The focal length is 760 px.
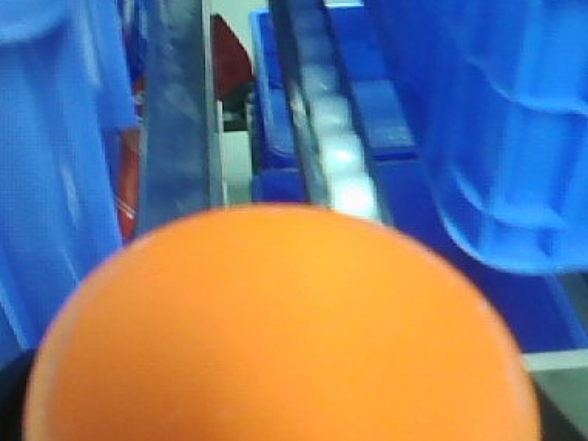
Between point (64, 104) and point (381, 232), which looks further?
point (64, 104)

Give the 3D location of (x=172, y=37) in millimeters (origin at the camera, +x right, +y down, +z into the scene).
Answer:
(-70, -105, 428)

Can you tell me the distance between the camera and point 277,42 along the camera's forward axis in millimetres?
510

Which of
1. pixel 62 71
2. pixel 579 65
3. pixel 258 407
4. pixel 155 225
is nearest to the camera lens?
pixel 258 407

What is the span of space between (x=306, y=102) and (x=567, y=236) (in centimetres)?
17.0

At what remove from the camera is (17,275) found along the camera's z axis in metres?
0.258

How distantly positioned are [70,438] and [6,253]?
19.2cm

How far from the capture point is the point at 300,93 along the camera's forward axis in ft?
1.453

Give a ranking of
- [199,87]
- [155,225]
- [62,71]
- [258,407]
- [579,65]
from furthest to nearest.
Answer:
[199,87] > [155,225] > [579,65] > [62,71] > [258,407]

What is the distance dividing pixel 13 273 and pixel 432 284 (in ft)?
0.668

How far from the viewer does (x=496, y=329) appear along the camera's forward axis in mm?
86

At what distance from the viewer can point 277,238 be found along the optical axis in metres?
0.090

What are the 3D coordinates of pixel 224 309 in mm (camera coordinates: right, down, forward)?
(-8, 9, 82)

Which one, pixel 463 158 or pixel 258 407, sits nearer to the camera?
pixel 258 407

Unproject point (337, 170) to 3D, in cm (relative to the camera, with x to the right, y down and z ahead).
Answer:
(2.1, -2.6, 38.4)

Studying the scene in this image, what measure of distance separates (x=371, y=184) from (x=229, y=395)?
1.021 feet

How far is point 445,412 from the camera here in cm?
7.7

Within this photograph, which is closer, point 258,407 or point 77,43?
point 258,407

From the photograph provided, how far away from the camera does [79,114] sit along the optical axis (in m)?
0.234

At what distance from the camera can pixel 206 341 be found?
3.12 inches

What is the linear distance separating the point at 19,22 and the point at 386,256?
0.130 metres

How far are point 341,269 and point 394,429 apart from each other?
0.063ft

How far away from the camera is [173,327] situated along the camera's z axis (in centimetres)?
8.1
